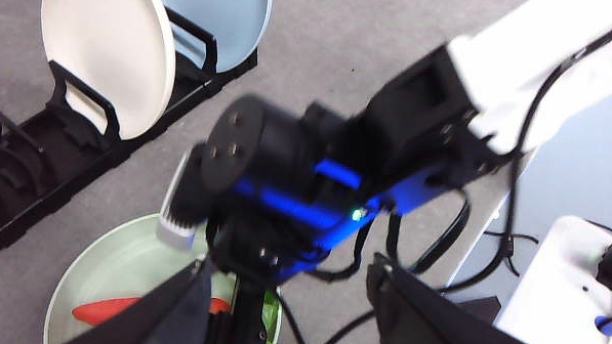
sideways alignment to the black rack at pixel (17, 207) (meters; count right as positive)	-0.28
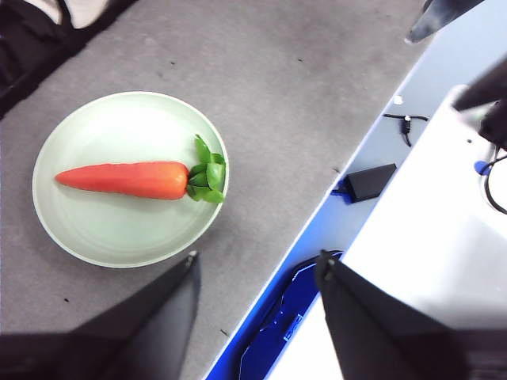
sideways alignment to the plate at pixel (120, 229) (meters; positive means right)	-0.15
